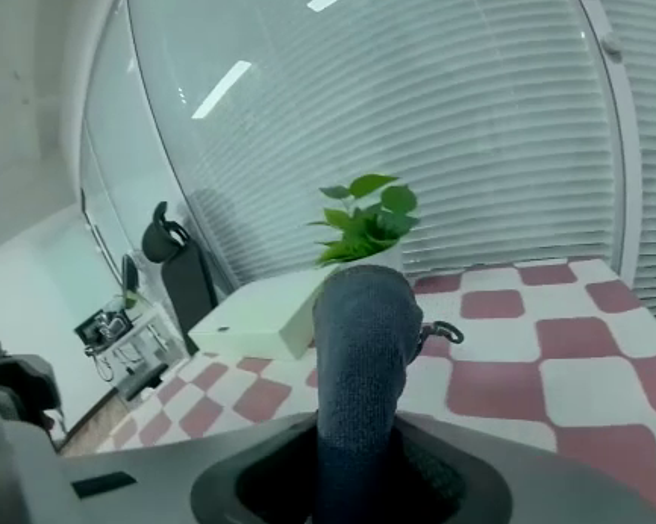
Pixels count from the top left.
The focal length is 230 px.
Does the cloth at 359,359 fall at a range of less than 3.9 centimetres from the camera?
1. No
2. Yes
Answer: 1.
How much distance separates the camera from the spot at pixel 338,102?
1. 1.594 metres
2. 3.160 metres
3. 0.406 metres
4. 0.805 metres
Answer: 3.
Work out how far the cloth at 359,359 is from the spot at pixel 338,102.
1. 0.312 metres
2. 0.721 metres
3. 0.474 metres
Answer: 3.
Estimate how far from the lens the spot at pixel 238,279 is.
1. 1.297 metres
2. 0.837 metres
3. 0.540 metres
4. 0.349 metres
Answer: 2.
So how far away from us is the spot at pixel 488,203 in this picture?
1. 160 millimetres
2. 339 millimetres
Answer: 2.
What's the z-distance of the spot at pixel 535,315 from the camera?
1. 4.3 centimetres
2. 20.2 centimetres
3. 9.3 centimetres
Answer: 2.
